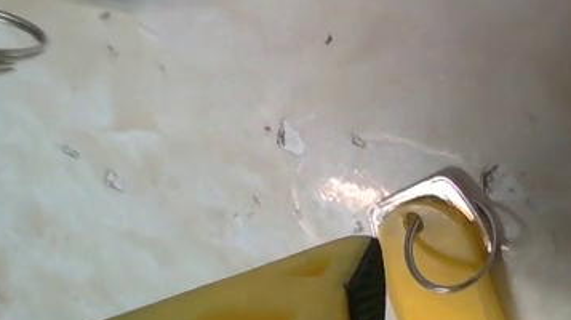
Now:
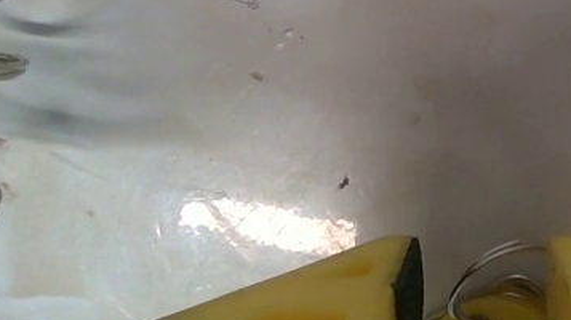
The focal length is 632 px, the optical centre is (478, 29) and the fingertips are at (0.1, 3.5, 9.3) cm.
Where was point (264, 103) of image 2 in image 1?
out of view
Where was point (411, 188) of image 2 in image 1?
[376, 43]
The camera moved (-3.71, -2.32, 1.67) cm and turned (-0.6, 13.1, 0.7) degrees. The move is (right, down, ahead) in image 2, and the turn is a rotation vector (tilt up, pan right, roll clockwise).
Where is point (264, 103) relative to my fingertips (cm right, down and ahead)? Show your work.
Same point in image 1: out of view, so can't triangulate
Estimated depth ≈ 10.2 cm
Right of the camera = (x − centre x) × depth ÷ focal length = (264 − 478) × 10.2 ÷ 632 = -3.5 cm
Down from the camera = (y − centre y) × depth ÷ focal length = (103 − 29) × 10.2 ÷ 632 = 1.2 cm
Offset = (right, down, depth) − fingertips = (-3.5, 1.2, 10.2) − (0.1, 3.5, 9.3) = (-3.6, -2.3, 0.9) cm
Is that point where the fingertips would close? no
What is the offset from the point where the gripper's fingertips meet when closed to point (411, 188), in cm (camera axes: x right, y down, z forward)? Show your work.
Same point in image 1: (376, 43)
Lens distortion: small
Corrected for the turn = (376, 43) rotated by (0.6, -13.1, -0.7) degrees = (219, 39)
Parallax in x = 219 − 411 = -192 px
Pixels from centre = 219 − 478 = -259 px
Depth = (focal length × move right − pixels from centre × move ahead) ÷ parallax = (632 × (-3.71) − (-259) × 1.67) ÷ (-192) = (-2344.72 − (-432.53)) ÷ (-192) = -1912.19 ÷ (-192) = 10.0 cm
Right of the camera = (x − centre x) × depth ÷ focal length = (411 − 478) × 10.0 ÷ 632 = -1.1 cm
Down from the camera = (y − centre y) × depth ÷ focal length = (188 − 29) × 10.0 ÷ 632 = 2.5 cm
Offset = (right, down, depth) − fingertips = (-1.1, 2.5, 10.0) − (0.1, 3.5, 9.3) = (-1.2, -1.0, 0.7) cm
Is that point where the fingertips would close? maybe
